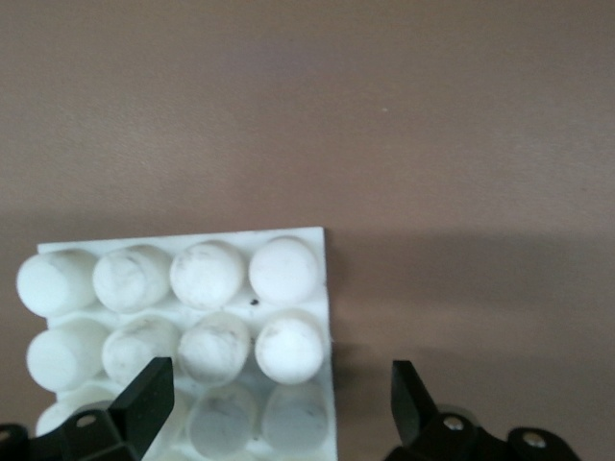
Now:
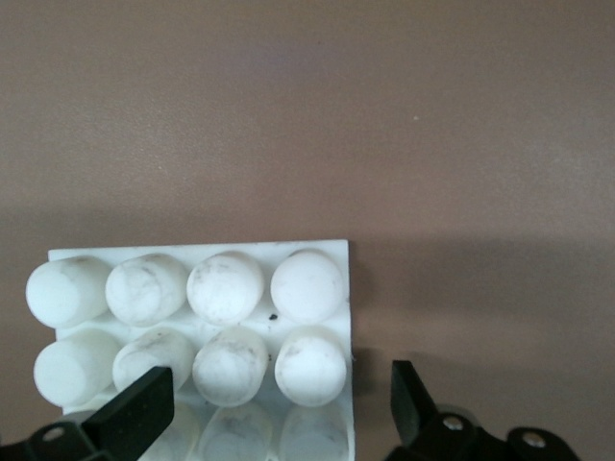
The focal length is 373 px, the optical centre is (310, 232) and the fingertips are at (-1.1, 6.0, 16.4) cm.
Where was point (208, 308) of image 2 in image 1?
[190, 294]
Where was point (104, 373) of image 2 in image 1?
[94, 358]
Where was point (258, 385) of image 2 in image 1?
[241, 366]
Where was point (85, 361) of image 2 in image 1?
[75, 348]
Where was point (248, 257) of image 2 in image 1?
[228, 246]
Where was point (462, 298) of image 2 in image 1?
[436, 282]
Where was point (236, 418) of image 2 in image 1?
[221, 397]
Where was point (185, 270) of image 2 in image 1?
[169, 259]
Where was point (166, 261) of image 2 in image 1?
[151, 251]
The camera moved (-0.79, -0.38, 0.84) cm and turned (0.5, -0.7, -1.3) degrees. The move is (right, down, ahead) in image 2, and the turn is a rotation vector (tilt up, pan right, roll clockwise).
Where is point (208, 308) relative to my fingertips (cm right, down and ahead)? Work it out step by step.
Same point in image 1: (190, 294)
Lens distortion: small
Without the rotation = (190, 294) rotated by (-0.5, 0.7, 1.3) degrees = (193, 294)
Parallax in x = 193 - 208 = -15 px
Pixels from centre = 193 - 310 = -117 px
Depth = (focal length * move right - pixels from centre * move ahead) / parallax = (373 * (-0.79) - (-117) * 0.84) / (-15) = (-294.67 - (-98.28)) / (-15) = -196.39 / (-15) = 13.1 cm
Right of the camera = (x - centre x) * depth / focal length = (208 - 310) * 13.1 / 373 = -3.6 cm
Down from the camera = (y - centre y) * depth / focal length = (308 - 232) * 13.1 / 373 = 2.7 cm
Offset = (right, down, depth) - fingertips = (-3.6, 2.7, 13.1) - (-1.1, 6.0, 16.4) = (-2.5, -3.3, -3.3) cm
Between the fingers? no
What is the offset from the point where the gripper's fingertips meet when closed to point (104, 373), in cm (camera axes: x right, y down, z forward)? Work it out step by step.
Same point in image 1: (94, 358)
Lens distortion: small
Without the rotation = (94, 358) rotated by (-0.5, 0.7, 1.3) degrees = (97, 356)
Parallax in y = 356 - 373 = -17 px
Pixels from centre = 356 - 232 = 124 px
Depth = (focal length * move down - pixels from centre * move ahead) / parallax = (373 * (-0.38) - 124 * 0.84) / (-17) = (-141.74 - 104.16) / (-17) = -245.9 / (-17) = 14.5 cm
Right of the camera: about -8.1 cm
Down from the camera: about 5.6 cm
Offset = (right, down, depth) - fingertips = (-8.1, 5.6, 14.5) - (-1.1, 6.0, 16.4) = (-7.0, -0.4, -1.9) cm
Between the fingers? no
